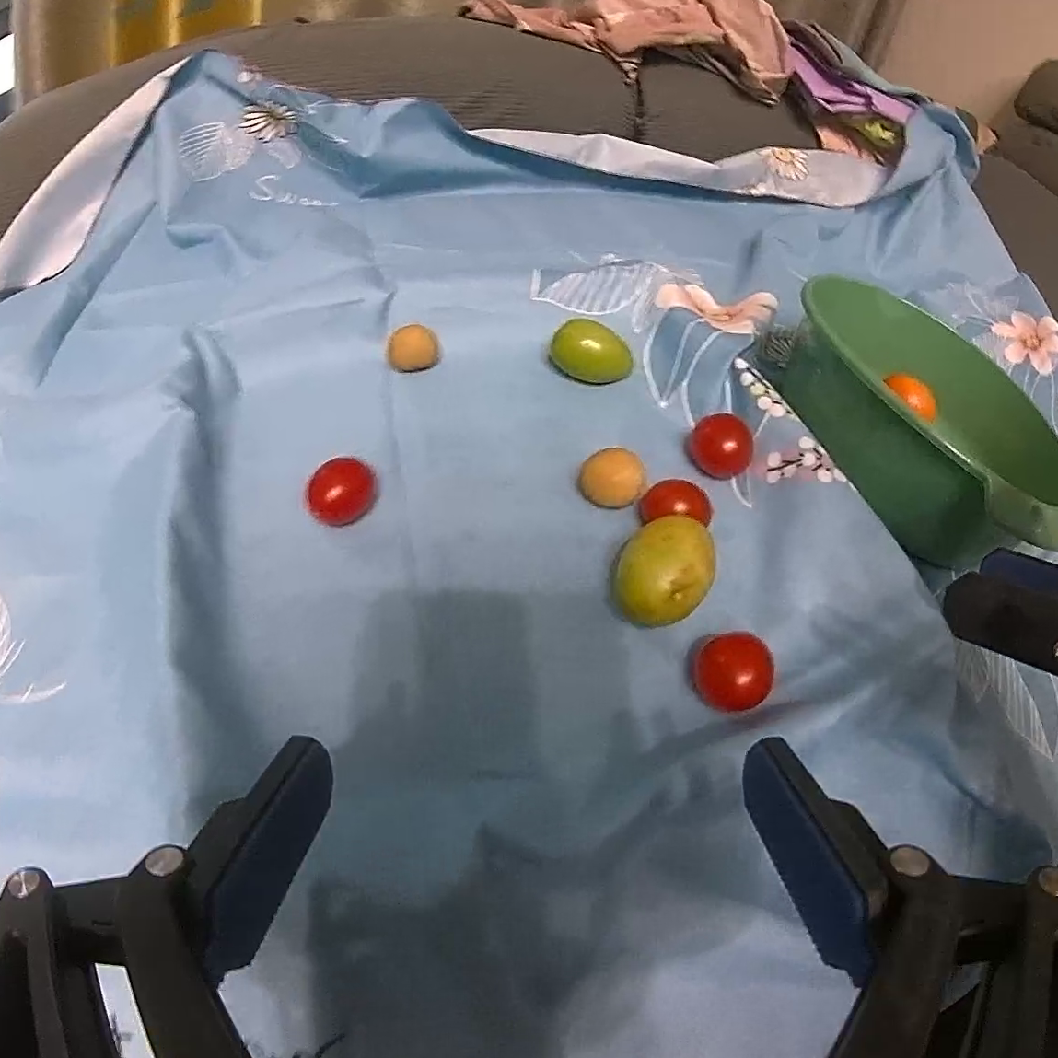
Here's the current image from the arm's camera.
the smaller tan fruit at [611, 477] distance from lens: 226 millimetres.
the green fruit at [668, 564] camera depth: 189 millimetres.
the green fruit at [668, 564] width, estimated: 36 millimetres.
